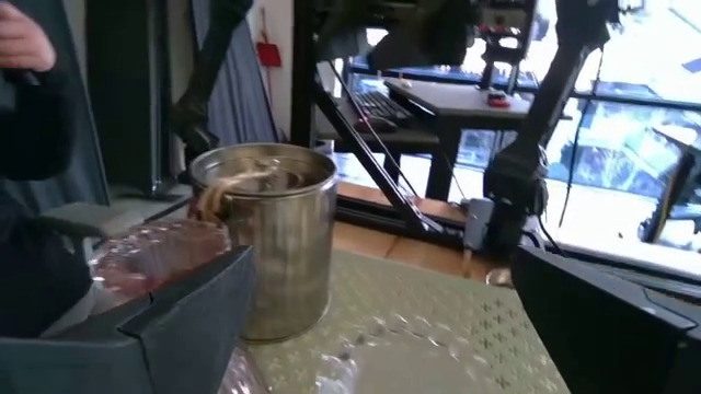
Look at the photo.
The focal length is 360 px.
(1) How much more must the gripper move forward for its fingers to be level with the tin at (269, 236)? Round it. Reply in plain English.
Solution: 2 in ahead.
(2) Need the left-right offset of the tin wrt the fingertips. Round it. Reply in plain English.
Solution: Something like 2 in left.
